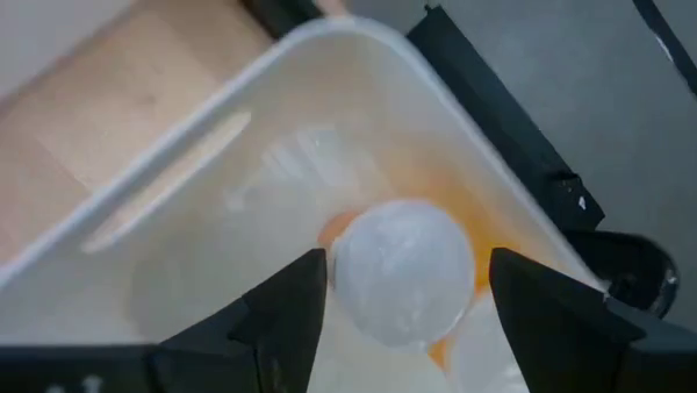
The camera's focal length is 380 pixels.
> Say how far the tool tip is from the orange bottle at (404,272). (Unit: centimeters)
approximately 0.9cm
